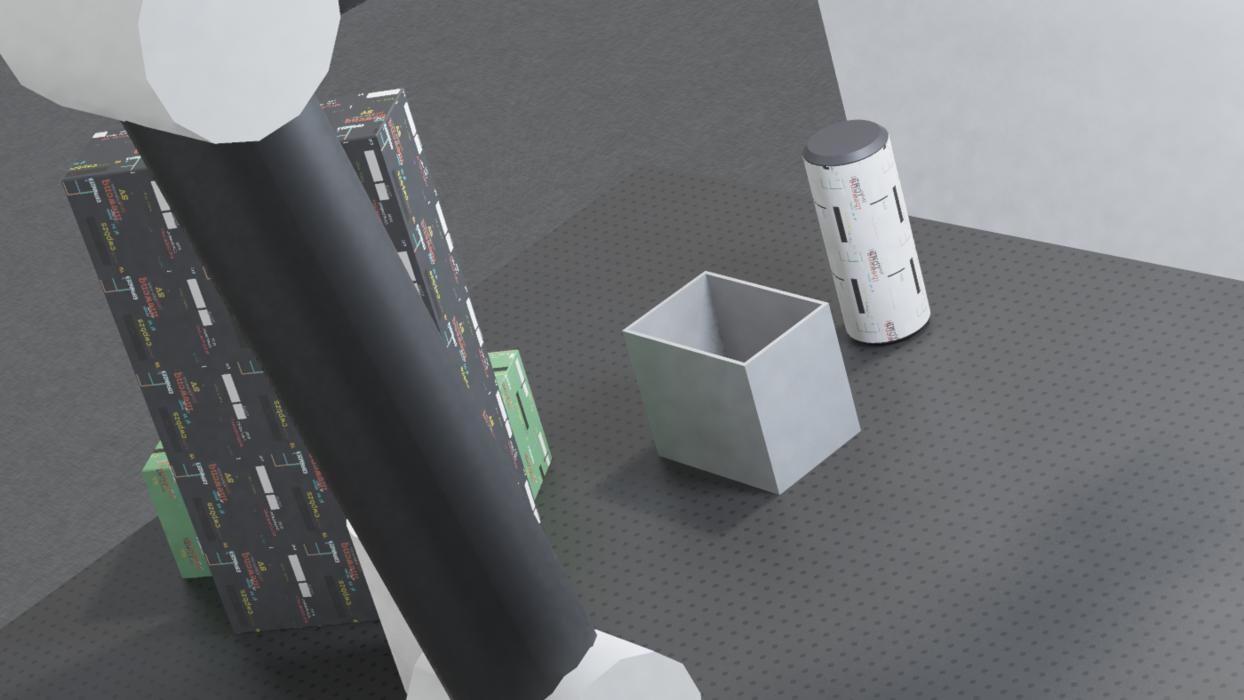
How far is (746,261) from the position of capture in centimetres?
206.6

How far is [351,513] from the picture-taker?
4.497 ft

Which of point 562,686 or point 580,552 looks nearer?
point 562,686

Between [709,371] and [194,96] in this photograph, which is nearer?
[194,96]

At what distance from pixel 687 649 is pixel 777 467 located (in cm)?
15.1

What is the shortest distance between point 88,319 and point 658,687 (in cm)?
309.7

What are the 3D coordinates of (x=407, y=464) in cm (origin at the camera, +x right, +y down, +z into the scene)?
(-9.2, 4.9, 134.2)

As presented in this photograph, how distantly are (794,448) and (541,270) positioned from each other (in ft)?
1.213

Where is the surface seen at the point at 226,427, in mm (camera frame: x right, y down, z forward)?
(-221, 43, 1750)

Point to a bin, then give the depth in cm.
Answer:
(749, 401), 178.4 cm

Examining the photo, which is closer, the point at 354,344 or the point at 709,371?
the point at 354,344

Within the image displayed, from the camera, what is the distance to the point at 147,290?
171.1cm

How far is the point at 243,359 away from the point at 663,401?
26.5 centimetres

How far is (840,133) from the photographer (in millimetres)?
1887

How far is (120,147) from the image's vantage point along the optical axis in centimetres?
170.2

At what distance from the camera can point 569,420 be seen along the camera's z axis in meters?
1.945

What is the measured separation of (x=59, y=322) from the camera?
175.45 inches

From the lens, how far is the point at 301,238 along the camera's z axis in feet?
4.177
